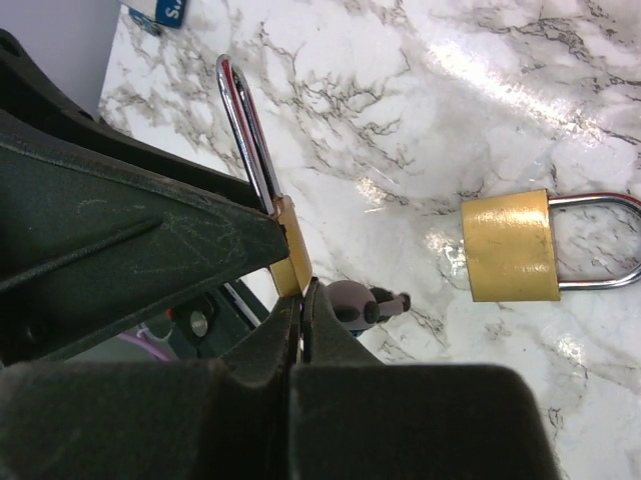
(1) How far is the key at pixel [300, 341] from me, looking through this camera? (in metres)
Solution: 0.094 metres.
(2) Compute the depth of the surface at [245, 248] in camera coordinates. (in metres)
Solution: It's roughly 0.110 metres from the lens.
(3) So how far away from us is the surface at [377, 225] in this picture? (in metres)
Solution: The depth is 0.307 metres.
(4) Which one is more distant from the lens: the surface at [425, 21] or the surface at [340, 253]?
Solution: The farther one is the surface at [340, 253].
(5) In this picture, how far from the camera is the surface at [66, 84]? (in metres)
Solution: Somewhere near 0.537 metres.
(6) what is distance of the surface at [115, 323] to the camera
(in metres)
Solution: 0.108 metres.
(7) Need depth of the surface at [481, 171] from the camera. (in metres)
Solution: Somewhere near 0.258 metres.
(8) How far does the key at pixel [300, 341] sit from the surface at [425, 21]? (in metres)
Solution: About 0.259 metres.
